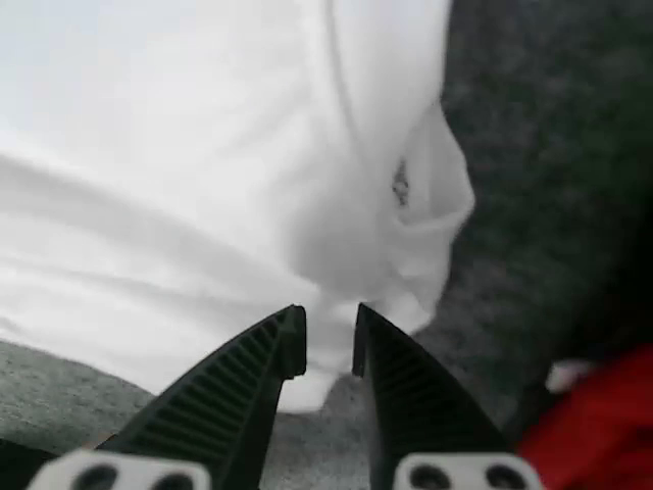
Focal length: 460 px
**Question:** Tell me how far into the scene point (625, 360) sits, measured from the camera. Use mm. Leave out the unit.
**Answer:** 108

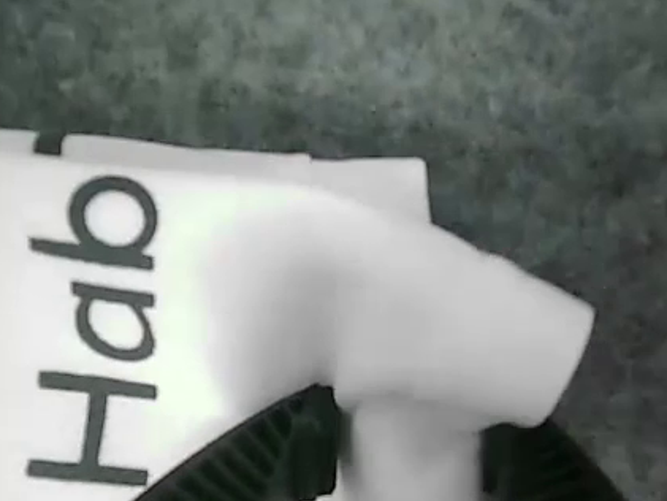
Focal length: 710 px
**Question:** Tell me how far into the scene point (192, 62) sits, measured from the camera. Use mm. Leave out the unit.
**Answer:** 124

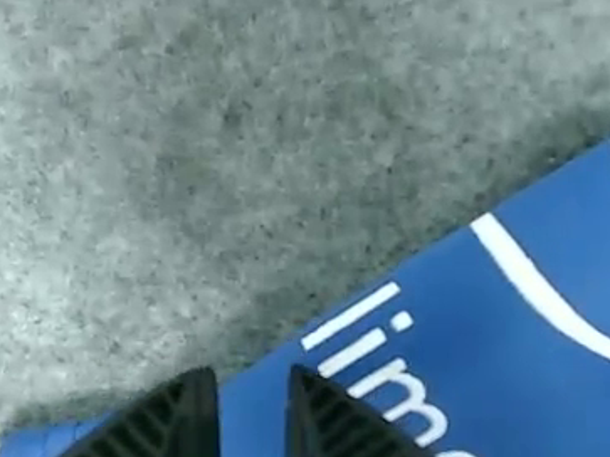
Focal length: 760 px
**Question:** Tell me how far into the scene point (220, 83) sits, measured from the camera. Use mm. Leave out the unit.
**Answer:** 143

